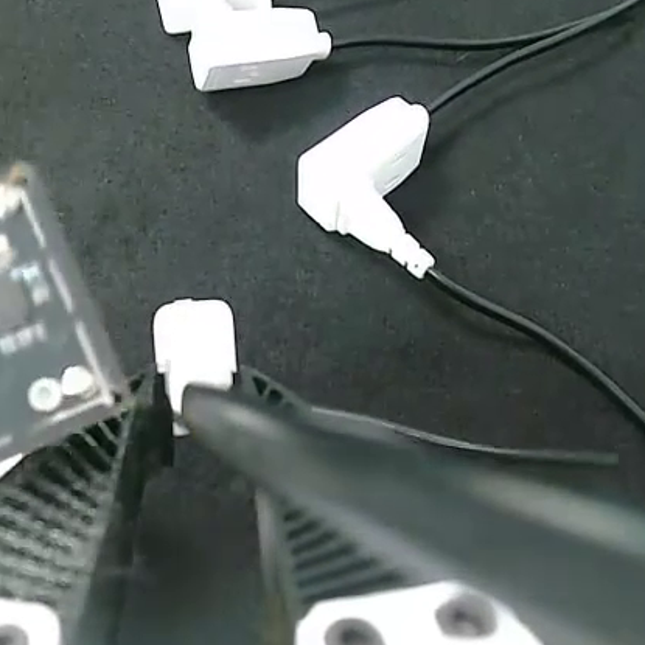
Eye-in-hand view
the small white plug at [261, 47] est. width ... 2.9 centimeters
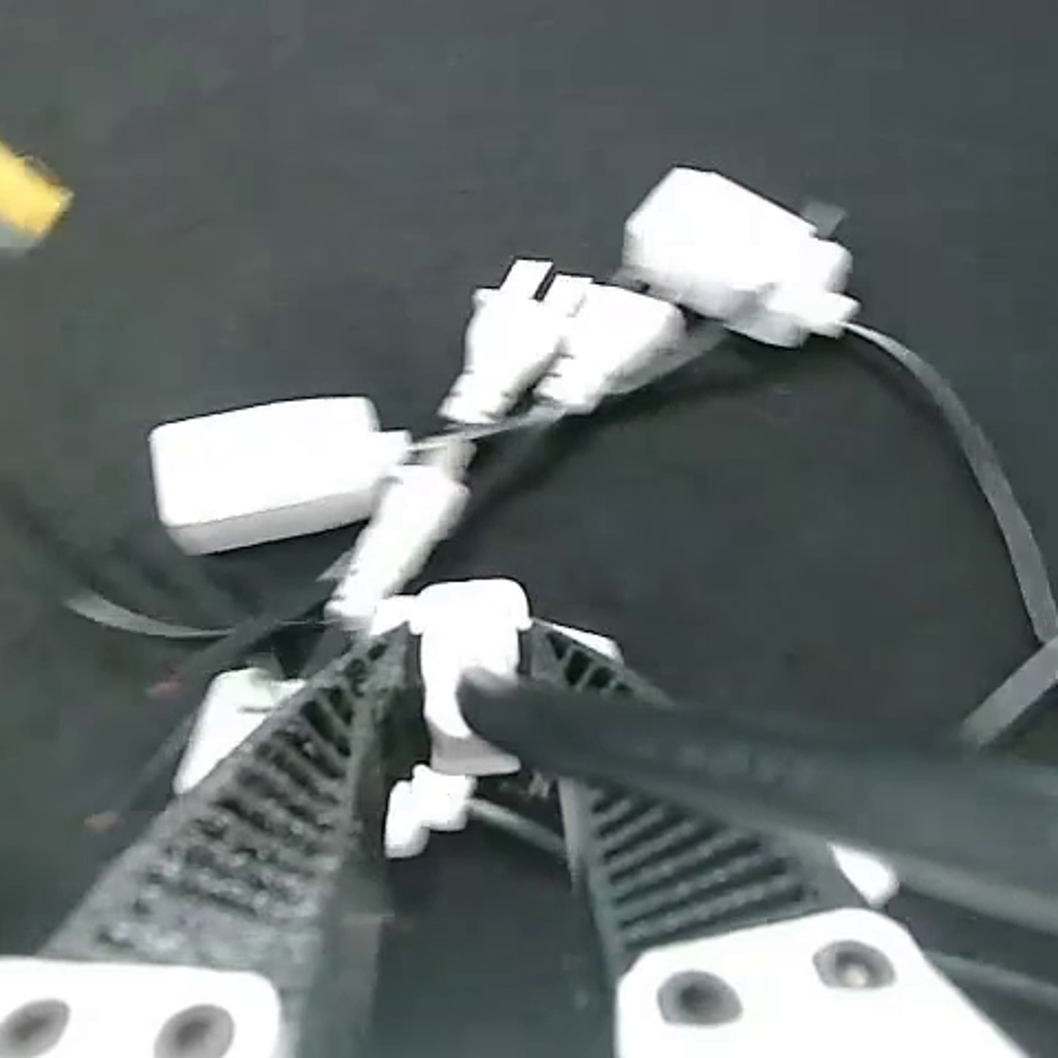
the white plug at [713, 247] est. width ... 3.4 centimeters
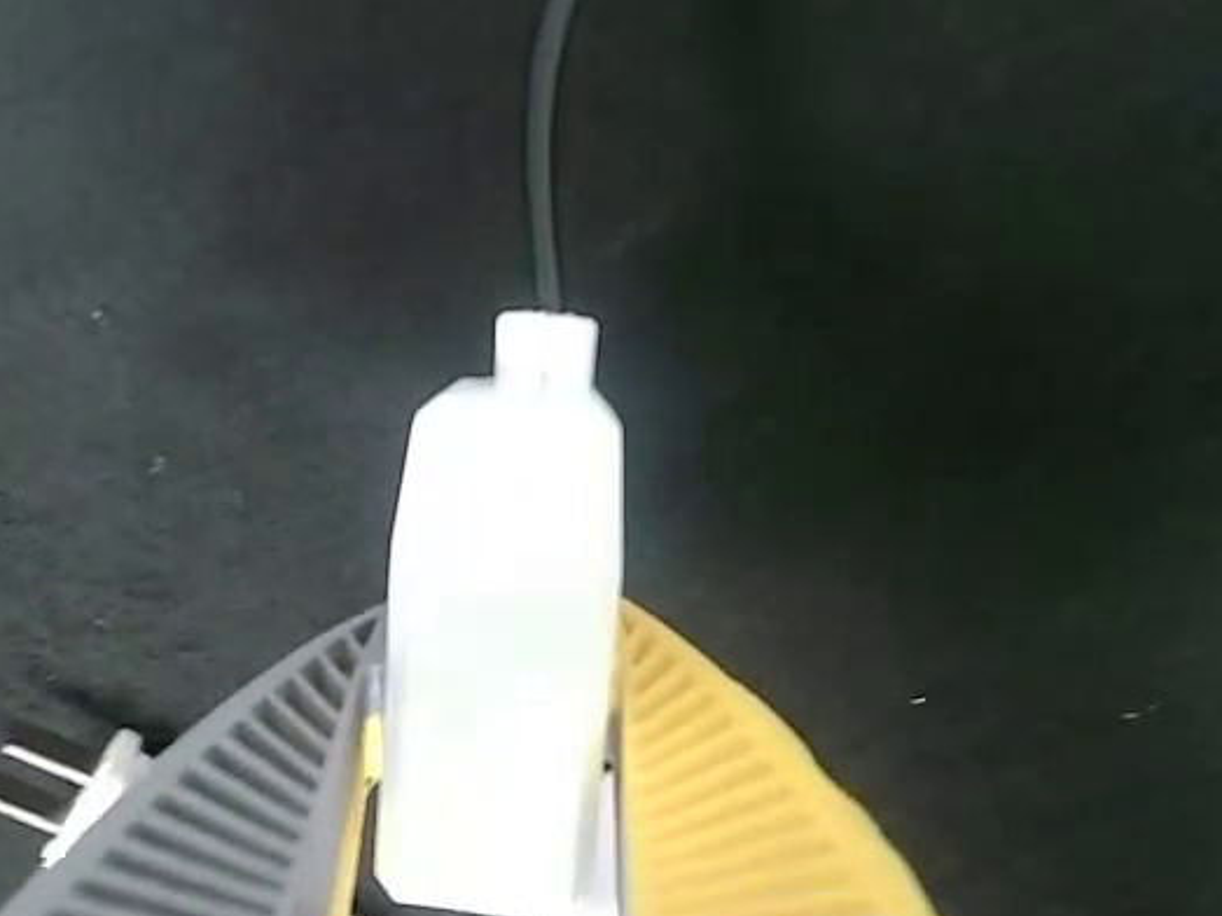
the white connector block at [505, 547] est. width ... 2.1 centimeters
